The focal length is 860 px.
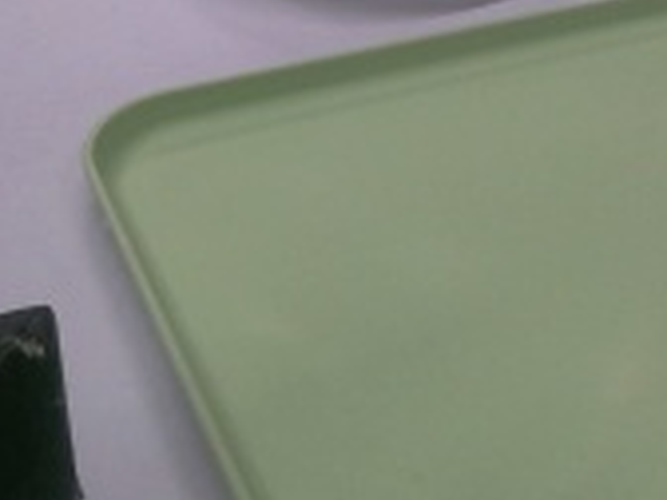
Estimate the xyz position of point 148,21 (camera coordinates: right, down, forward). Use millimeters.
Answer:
(-74, -92, 356)

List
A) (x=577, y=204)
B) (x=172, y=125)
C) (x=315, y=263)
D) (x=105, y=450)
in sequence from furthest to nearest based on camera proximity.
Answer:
(x=172, y=125) → (x=577, y=204) → (x=315, y=263) → (x=105, y=450)

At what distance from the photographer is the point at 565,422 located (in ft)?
0.67

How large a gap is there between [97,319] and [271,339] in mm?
47

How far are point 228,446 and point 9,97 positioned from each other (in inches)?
6.82

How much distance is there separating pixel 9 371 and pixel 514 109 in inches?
9.91

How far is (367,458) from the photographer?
196 mm

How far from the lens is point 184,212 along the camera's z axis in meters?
0.26

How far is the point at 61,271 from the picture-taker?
0.24m

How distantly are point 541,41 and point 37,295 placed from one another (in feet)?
0.70

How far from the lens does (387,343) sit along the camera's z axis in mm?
222

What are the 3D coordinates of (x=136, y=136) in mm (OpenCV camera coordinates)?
(-63, -36, 282)

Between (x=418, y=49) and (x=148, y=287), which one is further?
(x=418, y=49)

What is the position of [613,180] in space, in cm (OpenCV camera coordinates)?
(9.1, -2.2, 27.6)

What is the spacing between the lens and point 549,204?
0.873ft

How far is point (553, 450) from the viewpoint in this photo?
199 mm

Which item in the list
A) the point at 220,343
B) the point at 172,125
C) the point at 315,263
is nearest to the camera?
the point at 220,343

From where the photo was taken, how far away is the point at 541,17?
33.6cm

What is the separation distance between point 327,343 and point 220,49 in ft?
0.53

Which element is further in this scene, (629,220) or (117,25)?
(117,25)

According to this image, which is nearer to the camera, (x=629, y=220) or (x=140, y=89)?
(x=629, y=220)

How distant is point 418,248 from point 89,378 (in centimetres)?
9.7

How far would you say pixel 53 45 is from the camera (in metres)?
0.34
